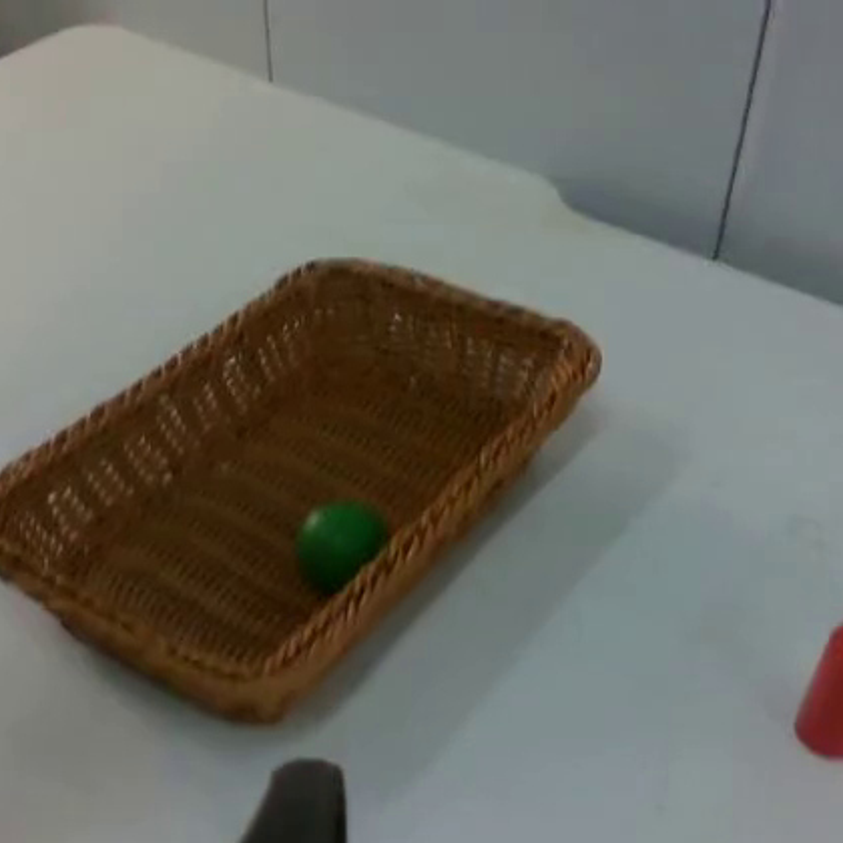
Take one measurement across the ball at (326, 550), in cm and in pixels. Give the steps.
Real size ≈ 4.6 cm
Edges: (303, 574), (371, 506)
Size in pixels = √((371 - 303)² + (574 - 506)²) = 96 px
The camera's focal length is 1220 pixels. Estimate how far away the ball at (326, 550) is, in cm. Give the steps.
Distance = focal length × real size / size in pixels = 1220 × 4.6 / 96 = 58.5 cm
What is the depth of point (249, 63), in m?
1.03
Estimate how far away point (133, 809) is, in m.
0.52
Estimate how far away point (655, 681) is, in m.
0.56
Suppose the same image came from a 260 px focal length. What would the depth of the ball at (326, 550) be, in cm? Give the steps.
Distance = focal length × real size / size in pixels = 260 × 4.6 / 96 = 12.5 cm
